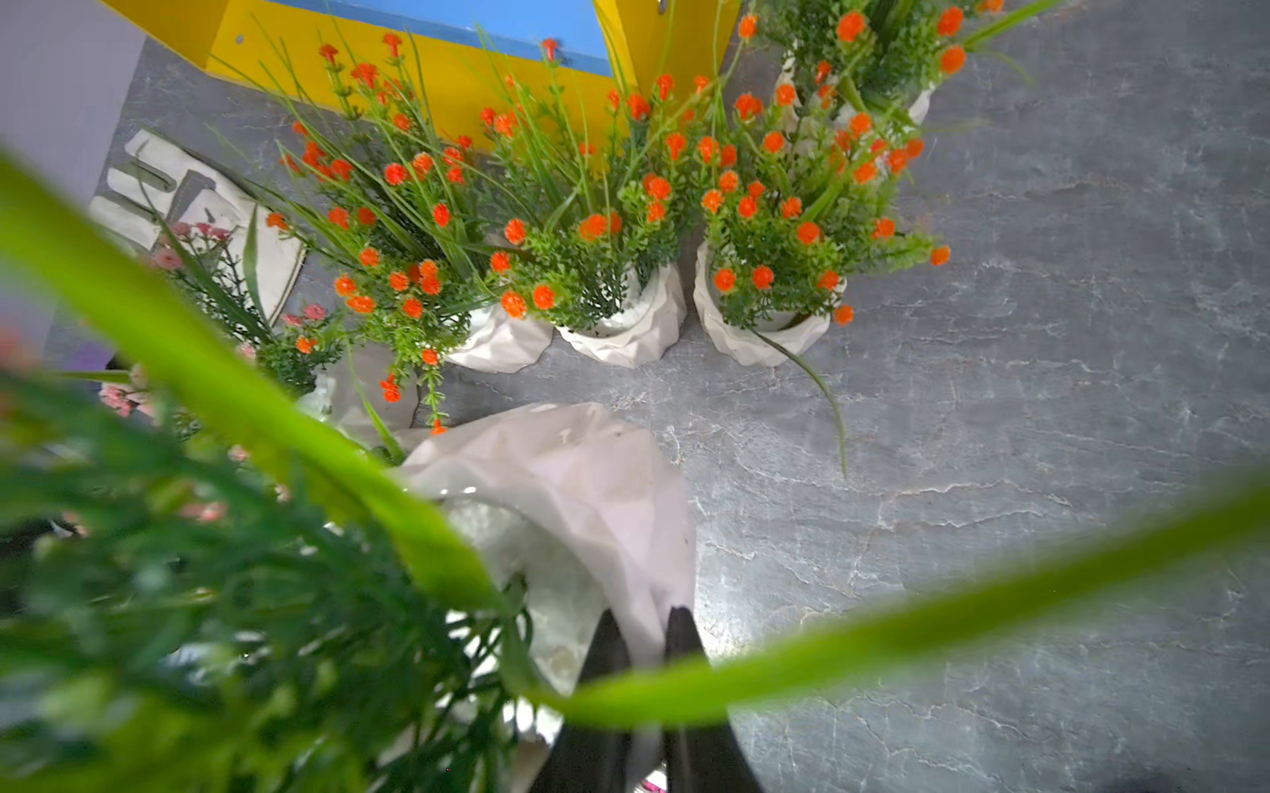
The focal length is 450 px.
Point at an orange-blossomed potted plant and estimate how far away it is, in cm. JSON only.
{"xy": [589, 193], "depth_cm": 19.1}
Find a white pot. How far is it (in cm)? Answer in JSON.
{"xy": [632, 337], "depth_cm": 26.8}
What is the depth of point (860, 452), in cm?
30.9
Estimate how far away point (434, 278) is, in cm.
22.0
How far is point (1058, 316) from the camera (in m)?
0.293
